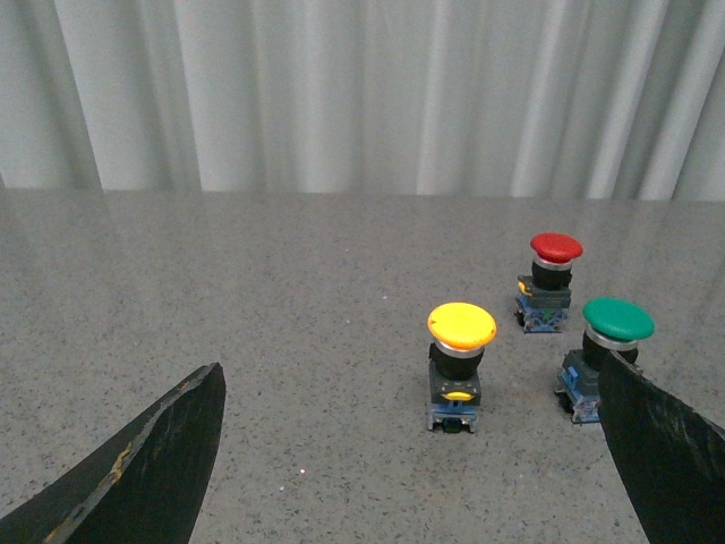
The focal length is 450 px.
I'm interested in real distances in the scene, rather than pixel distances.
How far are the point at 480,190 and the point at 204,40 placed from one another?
433 millimetres

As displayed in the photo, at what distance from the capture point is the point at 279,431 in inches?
11.16

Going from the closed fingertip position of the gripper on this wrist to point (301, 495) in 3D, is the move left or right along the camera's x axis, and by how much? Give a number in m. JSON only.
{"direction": "left", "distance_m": 0.042}

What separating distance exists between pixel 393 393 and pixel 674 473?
0.243 meters

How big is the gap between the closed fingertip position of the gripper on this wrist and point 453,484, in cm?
18.2

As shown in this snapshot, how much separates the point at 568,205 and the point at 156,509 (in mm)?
682

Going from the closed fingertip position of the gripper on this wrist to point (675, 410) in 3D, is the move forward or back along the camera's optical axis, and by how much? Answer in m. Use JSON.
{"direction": "back", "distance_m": 0.022}

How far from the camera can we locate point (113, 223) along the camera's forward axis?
0.571 meters

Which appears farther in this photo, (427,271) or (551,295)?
(427,271)

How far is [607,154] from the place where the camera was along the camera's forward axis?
63.3cm

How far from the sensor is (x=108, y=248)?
508 millimetres

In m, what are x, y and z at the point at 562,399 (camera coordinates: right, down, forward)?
(0.139, 0.084, 0.311)

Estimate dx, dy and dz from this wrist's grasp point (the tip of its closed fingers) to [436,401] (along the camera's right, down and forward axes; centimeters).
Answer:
(3.5, 5.2, 16.7)

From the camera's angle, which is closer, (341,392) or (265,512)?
(265,512)

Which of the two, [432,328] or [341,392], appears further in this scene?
[341,392]

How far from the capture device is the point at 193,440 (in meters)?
0.083

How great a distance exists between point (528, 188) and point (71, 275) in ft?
1.947

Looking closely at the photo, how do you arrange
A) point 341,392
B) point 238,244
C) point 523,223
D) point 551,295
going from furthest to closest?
point 523,223
point 238,244
point 551,295
point 341,392

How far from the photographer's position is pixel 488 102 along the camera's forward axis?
2.043 feet

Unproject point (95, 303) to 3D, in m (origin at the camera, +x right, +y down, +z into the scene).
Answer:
(-0.243, 0.022, 0.410)

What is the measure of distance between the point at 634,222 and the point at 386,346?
436 mm

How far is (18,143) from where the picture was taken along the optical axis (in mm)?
658

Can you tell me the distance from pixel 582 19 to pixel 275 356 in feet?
1.854

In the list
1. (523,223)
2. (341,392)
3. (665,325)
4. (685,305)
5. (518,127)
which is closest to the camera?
(341,392)

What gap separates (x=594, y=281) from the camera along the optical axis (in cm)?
45.2

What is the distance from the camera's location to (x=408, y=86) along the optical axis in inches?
24.07

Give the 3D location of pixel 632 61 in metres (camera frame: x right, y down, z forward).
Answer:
(0.347, -0.278, 0.575)
